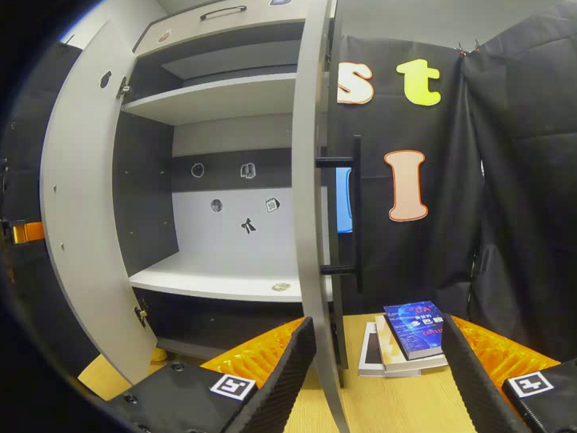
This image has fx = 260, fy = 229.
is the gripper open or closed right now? open
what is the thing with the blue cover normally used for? reading
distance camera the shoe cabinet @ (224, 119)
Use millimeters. 663mm
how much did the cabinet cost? i can't tell the cabinet's price from a photo.
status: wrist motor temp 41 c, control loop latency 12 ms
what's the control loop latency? 12 ms
